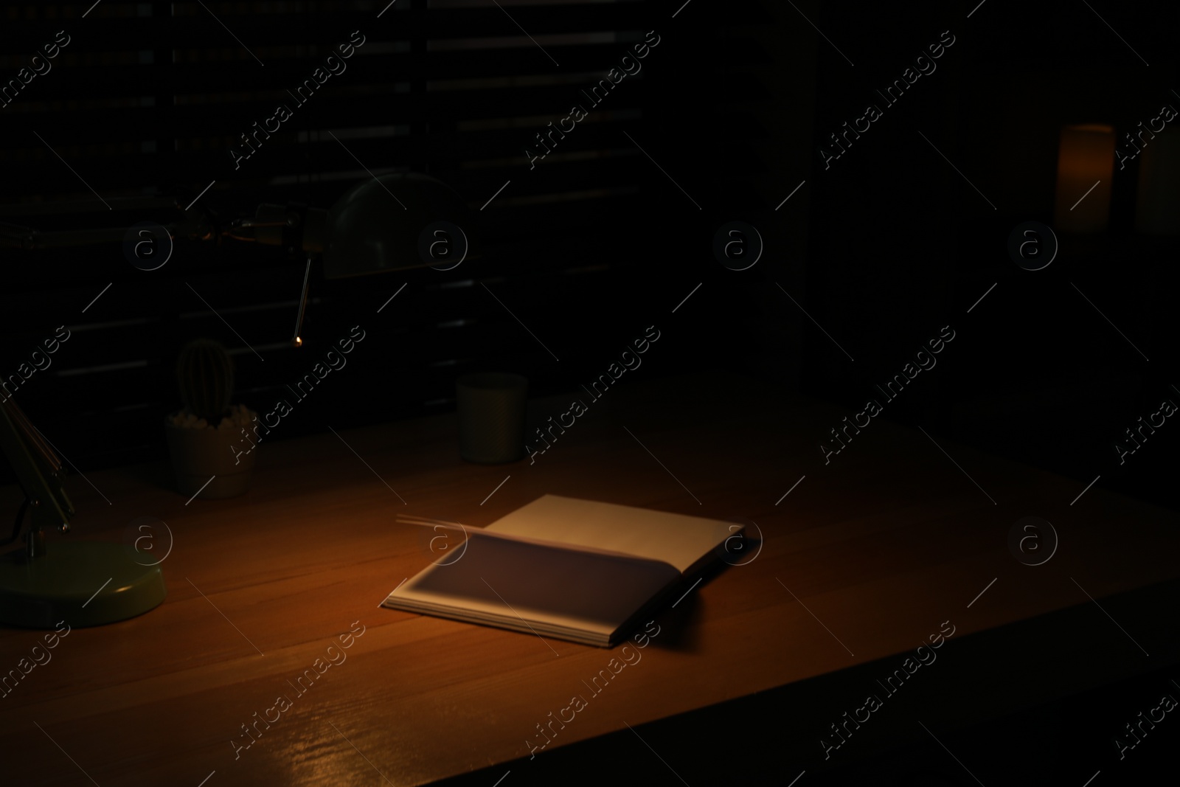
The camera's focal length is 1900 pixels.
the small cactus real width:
0.05 m.
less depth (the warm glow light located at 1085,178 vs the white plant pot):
The white plant pot.
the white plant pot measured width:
0.08 m.
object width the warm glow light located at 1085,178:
0.06 m.
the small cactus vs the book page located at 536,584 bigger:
The book page.
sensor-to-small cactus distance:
1.70 m.
